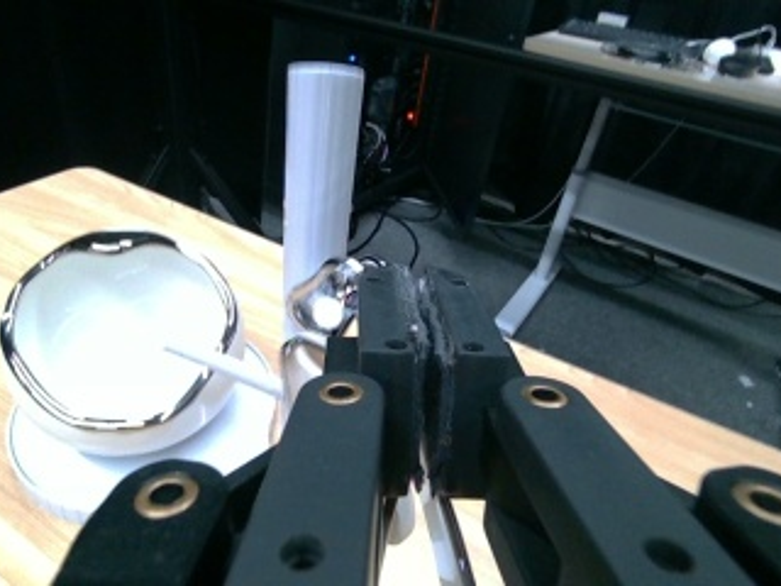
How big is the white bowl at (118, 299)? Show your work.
Actual size: about 12.4 cm
Opposite edges: (1, 344), (242, 344)
Size in the image = 242 - 1 = 241 px
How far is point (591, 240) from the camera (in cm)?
193.4
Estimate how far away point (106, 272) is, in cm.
32.0
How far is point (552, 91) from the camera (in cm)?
172.8
